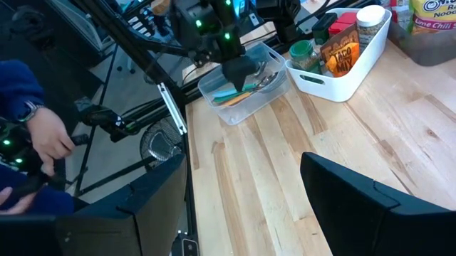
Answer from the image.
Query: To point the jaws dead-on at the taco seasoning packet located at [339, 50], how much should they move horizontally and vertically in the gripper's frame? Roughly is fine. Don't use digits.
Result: Right by twenty centimetres and up by four centimetres
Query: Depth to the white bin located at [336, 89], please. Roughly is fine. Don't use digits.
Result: Forty-five centimetres
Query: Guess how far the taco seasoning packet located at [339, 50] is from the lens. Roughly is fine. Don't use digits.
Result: Forty-three centimetres
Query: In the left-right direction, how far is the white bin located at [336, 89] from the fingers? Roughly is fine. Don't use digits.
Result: Right by twenty centimetres
